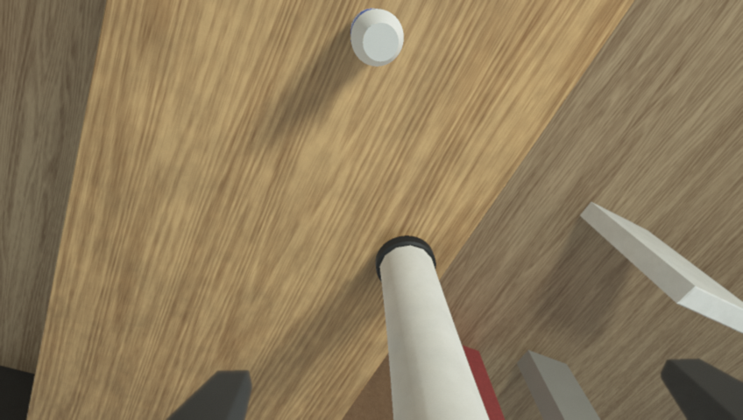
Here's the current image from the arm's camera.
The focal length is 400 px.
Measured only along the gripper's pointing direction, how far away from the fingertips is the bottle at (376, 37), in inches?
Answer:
About 11.8 in
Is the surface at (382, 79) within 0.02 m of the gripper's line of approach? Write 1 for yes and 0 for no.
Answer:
1
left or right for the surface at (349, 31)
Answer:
Left
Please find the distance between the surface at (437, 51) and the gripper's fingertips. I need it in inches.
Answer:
About 17.7 in
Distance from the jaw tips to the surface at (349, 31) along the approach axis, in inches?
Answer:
About 17.3 in
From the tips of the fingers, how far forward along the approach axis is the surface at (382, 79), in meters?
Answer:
About 0.442 m
